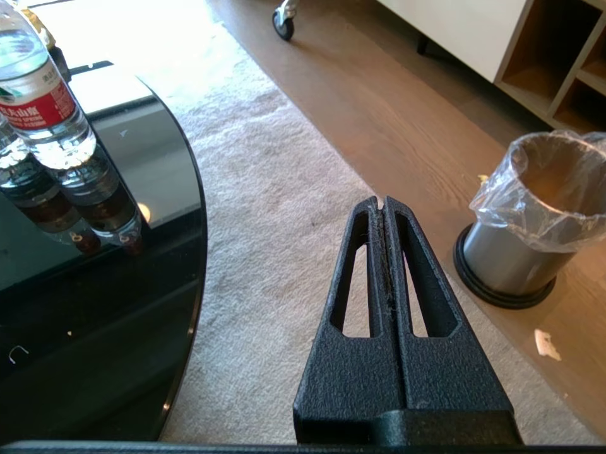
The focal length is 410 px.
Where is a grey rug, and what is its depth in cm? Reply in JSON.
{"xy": [284, 190], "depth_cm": 103.8}
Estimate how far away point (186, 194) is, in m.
0.45
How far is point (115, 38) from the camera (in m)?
1.38
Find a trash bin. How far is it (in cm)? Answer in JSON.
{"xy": [567, 183], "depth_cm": 78.9}
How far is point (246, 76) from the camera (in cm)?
130.1
